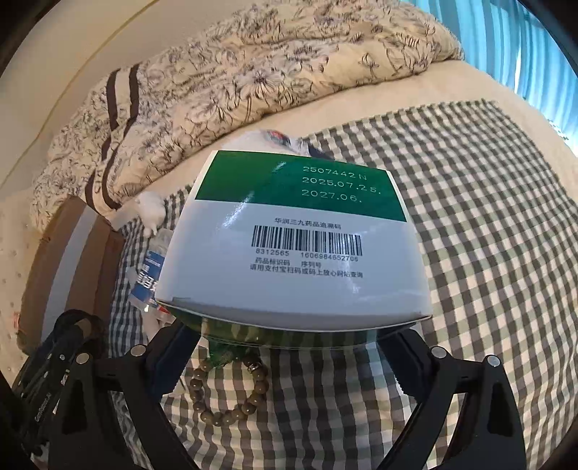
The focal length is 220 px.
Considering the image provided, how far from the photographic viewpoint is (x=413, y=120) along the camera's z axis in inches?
9.09

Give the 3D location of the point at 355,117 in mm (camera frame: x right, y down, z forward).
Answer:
(97, -181, 275)

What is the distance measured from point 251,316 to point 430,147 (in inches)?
10.49

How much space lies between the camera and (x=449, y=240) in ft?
0.507

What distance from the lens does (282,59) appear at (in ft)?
1.052

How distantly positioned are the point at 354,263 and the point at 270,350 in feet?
0.437

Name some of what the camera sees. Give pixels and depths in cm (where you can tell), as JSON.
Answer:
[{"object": "green-and-white medicine box", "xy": [296, 238], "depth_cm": 7.5}, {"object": "bead bracelet", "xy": [227, 394]}]

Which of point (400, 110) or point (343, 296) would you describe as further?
point (400, 110)

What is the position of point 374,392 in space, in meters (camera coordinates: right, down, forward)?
(0.058, 0.100, 0.117)

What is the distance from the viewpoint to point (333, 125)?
0.283 m

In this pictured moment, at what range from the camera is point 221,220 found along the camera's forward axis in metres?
0.078

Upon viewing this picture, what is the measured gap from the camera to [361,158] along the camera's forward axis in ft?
0.756

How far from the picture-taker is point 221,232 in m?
0.075

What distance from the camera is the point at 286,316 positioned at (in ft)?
0.202

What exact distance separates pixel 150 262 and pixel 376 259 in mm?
208

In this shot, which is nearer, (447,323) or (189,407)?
(447,323)

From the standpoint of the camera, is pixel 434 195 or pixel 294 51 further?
pixel 294 51

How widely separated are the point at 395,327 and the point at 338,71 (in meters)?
0.391
